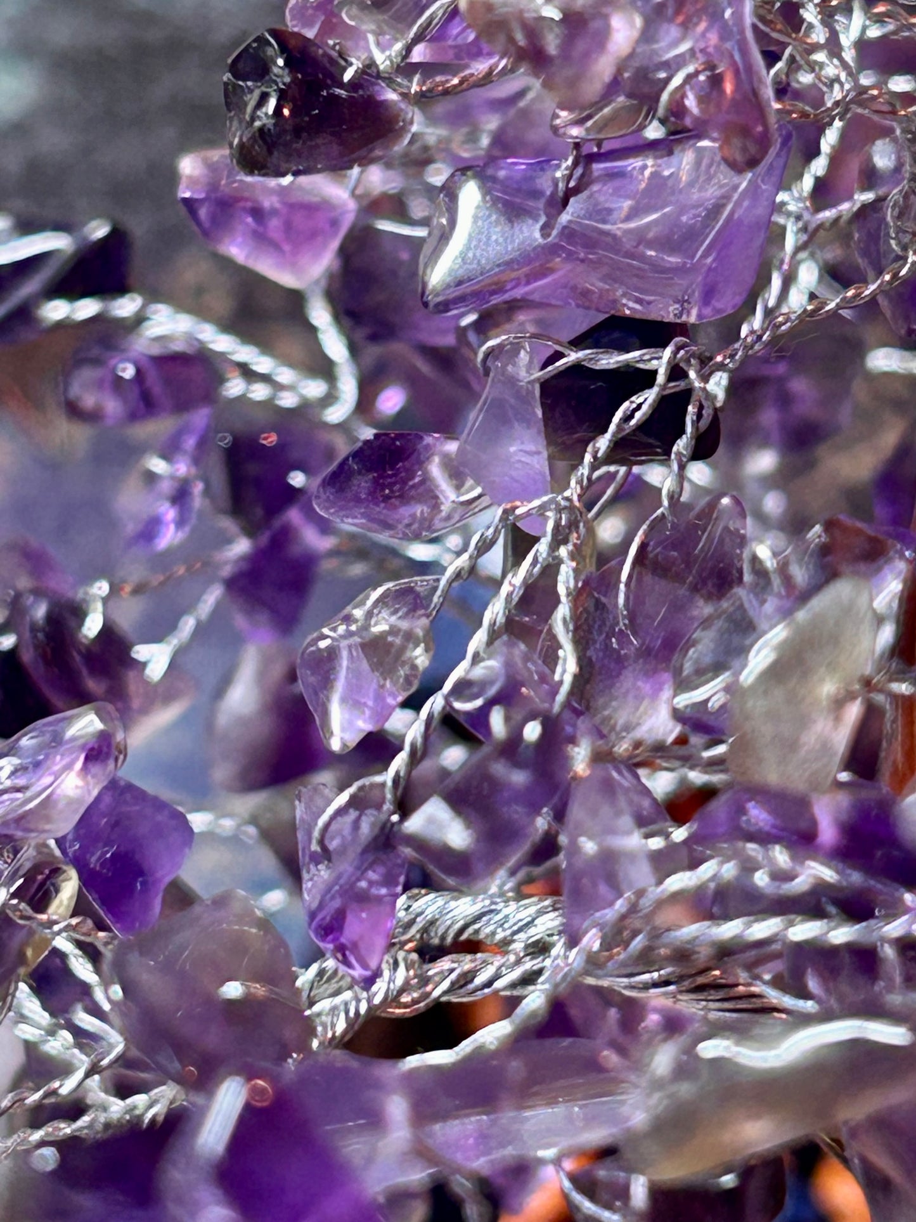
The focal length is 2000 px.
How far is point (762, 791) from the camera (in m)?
0.08
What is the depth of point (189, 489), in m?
0.10
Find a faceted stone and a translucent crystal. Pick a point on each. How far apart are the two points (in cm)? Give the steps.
Faceted stone: at (605, 234), depth ≈ 8.4 cm
Translucent crystal: at (367, 660), depth ≈ 8.7 cm
Offset in the image plane ≈ 2.1 cm
Depth offset = 8.7 - 8.4 = 0.3 cm
Straight-line distance = sqrt(offset in the image plane^2 + depth offset^2) = sqrt(2.1^2 + 0.3^2) = 2.1 cm
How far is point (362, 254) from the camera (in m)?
0.10
